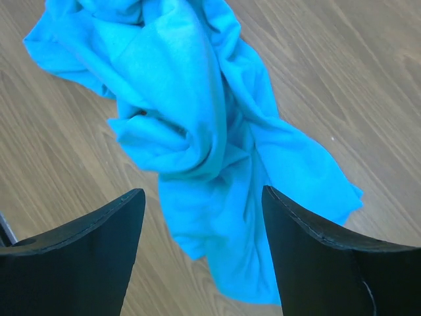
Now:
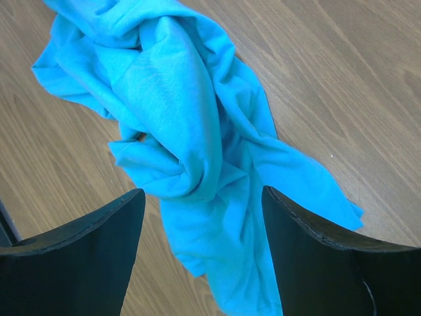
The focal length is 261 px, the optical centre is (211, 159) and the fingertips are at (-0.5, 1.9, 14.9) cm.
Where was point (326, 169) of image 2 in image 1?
[327, 151]
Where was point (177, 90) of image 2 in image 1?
[186, 62]
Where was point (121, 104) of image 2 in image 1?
[122, 80]
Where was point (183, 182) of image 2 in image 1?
[188, 156]
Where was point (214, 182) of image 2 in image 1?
[220, 159]
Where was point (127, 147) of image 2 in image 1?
[131, 121]
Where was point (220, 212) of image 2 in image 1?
[222, 192]
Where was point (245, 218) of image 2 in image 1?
[247, 199]
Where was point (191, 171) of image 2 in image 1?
[200, 144]
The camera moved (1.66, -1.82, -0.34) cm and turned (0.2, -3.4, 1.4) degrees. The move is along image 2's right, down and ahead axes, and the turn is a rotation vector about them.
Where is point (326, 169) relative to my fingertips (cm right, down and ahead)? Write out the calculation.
Same point in image 1: (327, 151)
Lens distortion: small
With the camera's turn undone = (327, 151) rotated by (-0.2, 3.4, -1.4) degrees = (346, 149)
Disparity in x = 346 − 326 = 20 px
Pixels from centre = 346 − 211 = 135 px
Depth = (focal length × move right − pixels from centre × move ahead) ÷ disparity = (261 × 1.66 − 135 × (-0.34)) ÷ 20 = (433.26 − (-45.9)) ÷ 20 = 479.16 ÷ 20 = 24.0 cm
Right of the camera = (x − centre x) × depth ÷ focal length = (326 − 211) × 24.0 ÷ 261 = 10.6 cm
Down from the camera = (y − centre y) × depth ÷ focal length = (169 − 159) × 24.0 ÷ 261 = 0.9 cm
Offset = (right, down, depth) − fingertips = (10.6, 0.9, 24.0) − (-0.5, 1.9, 14.9) = (11.1, -1.0, 9.1) cm
Between the fingers? no
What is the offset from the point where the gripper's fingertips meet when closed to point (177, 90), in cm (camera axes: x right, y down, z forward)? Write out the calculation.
Same point in image 1: (186, 62)
Lens distortion: small
With the camera's turn undone = (186, 62) rotated by (-0.2, 3.4, -1.4) degrees = (199, 64)
Disparity in y = 64 − 90 = -26 px
Pixels from centre = 64 − 159 = -95 px
Depth = (focal length × move down − pixels from centre × move ahead) ÷ disparity = (261 × (-1.82) − (-95) × (-0.34)) ÷ (-26) = (-475.02 − 32.3) ÷ (-26) = -507.32 ÷ (-26) = 19.5 cm
Right of the camera = (x − centre x) × depth ÷ focal length = (177 − 211) × 19.5 ÷ 261 = -2.5 cm
Down from the camera = (y − centre y) × depth ÷ focal length = (90 − 159) × 19.5 ÷ 261 = -5.2 cm
Offset = (right, down, depth) − fingertips = (-2.5, -5.2, 19.5) − (-0.5, 1.9, 14.9) = (-2.0, -7.1, 4.6) cm
Between the fingers? no
